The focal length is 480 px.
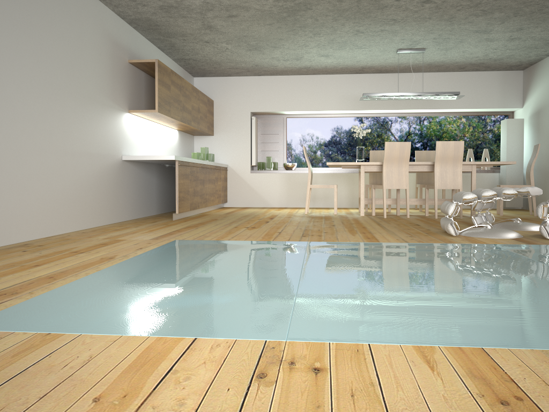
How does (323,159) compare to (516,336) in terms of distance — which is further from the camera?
(323,159)

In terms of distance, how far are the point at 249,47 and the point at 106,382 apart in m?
6.35

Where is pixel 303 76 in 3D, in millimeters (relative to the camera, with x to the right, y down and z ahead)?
(530, -2121, 8787)

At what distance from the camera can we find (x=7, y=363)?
1287 mm

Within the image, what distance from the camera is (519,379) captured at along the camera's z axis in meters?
1.19

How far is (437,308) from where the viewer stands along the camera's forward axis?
6.08ft

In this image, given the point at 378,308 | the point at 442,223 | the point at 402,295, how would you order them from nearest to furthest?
the point at 378,308, the point at 402,295, the point at 442,223

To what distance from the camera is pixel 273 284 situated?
7.48ft

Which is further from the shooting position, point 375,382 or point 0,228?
point 0,228

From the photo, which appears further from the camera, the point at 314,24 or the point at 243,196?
the point at 243,196

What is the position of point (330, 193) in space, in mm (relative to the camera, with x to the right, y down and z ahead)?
(1036, 31, 8791)

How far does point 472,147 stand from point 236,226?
18.8ft

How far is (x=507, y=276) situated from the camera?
247cm

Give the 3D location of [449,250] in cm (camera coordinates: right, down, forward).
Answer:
(124, 42, 337)

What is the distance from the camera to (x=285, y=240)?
13.1 ft

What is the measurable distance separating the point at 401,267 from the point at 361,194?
405cm

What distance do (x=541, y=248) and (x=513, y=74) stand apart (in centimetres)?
599

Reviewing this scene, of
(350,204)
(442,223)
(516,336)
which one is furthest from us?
(350,204)

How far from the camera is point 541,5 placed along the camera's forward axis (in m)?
5.28

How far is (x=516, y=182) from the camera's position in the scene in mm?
8053

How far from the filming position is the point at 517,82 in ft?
27.6

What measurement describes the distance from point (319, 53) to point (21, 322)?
20.9 ft

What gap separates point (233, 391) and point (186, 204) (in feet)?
17.3
